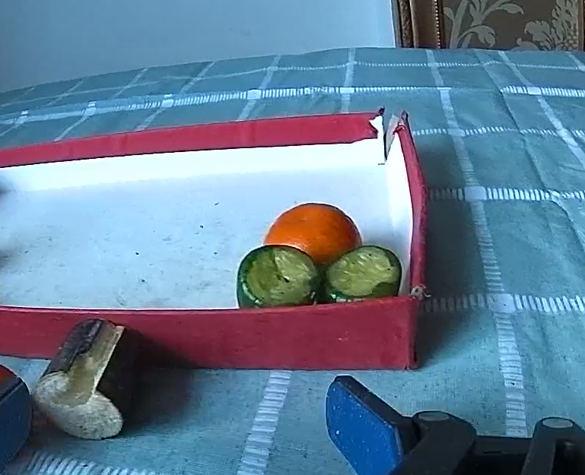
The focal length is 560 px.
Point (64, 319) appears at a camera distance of 8 in.
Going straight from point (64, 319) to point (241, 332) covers 3 in.
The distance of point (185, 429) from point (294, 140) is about 9 in.
